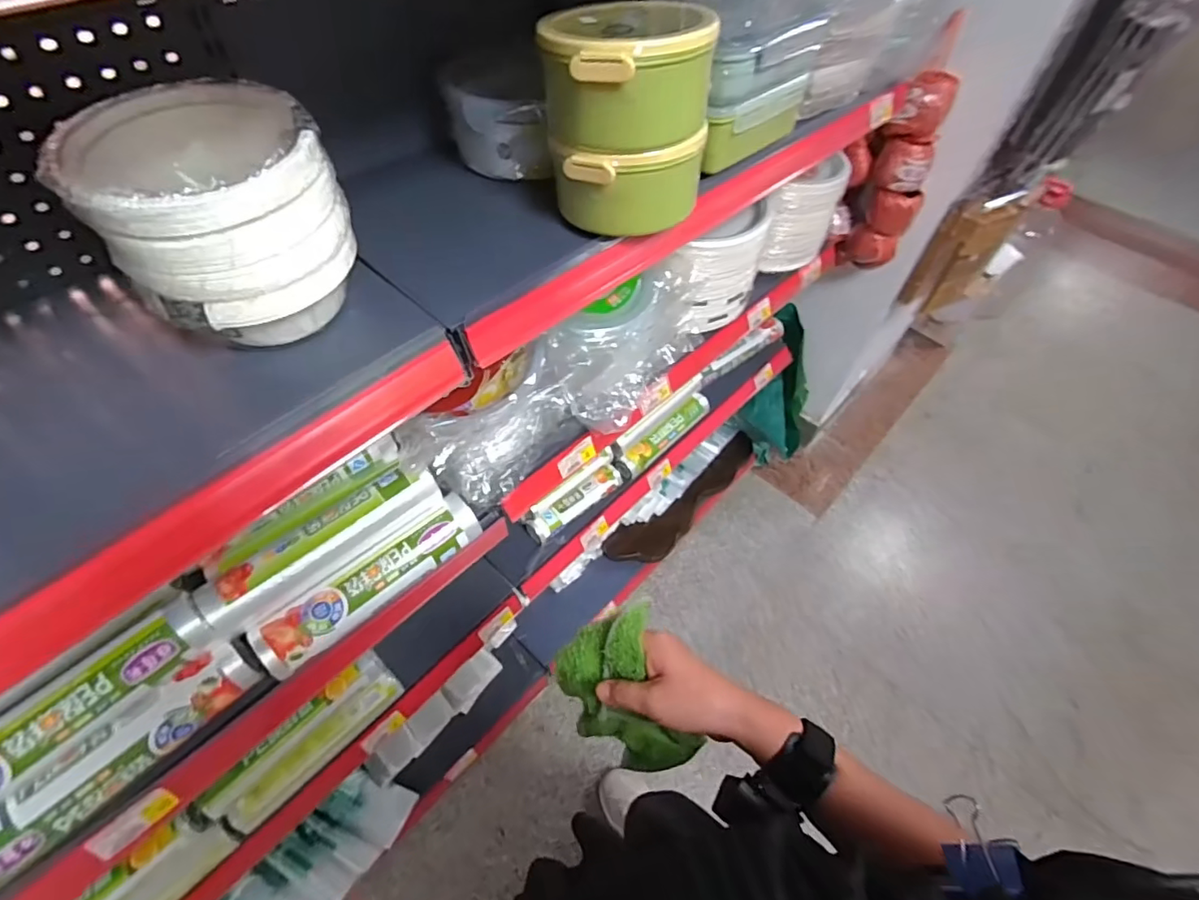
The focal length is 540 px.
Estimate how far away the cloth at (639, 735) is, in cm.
48.2
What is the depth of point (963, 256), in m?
1.161
